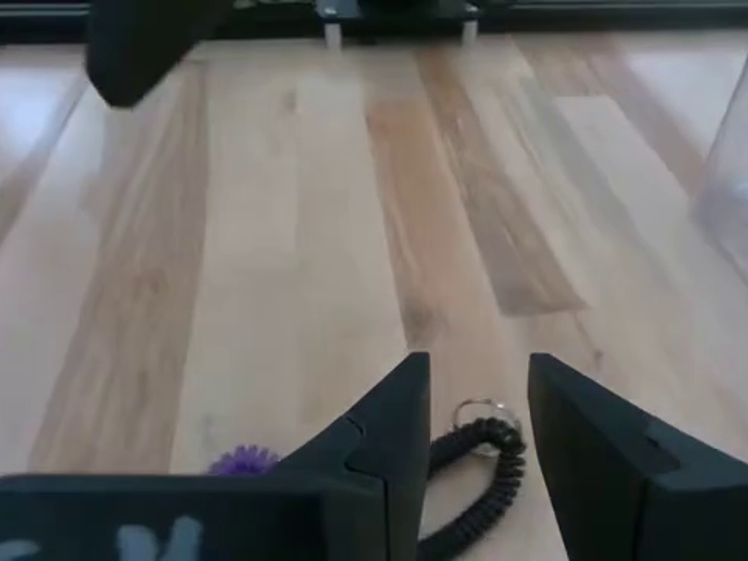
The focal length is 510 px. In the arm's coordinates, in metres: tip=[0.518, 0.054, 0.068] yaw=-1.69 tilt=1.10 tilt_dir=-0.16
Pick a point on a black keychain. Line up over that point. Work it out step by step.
Black keychain: pixel (469, 462)
Going straight down, the gripper lands at: (446, 501)
Offset right in the image ≈ 0.008 m
Offset up in the image ≈ 0.014 m
Image right, in the arm's axes = (cos(yaw), sin(yaw)) = (cos(-1.69), sin(-1.69)) = (-0.119, -0.993)
Image up, in the arm's axes = (-sin(yaw), cos(yaw)) = (0.993, -0.119)
Move = offset right × image right + offset up × image up = 0.008 × (-0.119, -0.993) + 0.014 × (0.993, -0.119) = (0.013, -0.010) m
Target = tip + move = (0.518, 0.054) + (0.013, -0.010) = (0.531, 0.044) m
Length of the move = √(0.013² + (-0.010)²) = 0.016 m
Lined up before moving (within 0.02 m)? 0.016 < 0.02, so yes
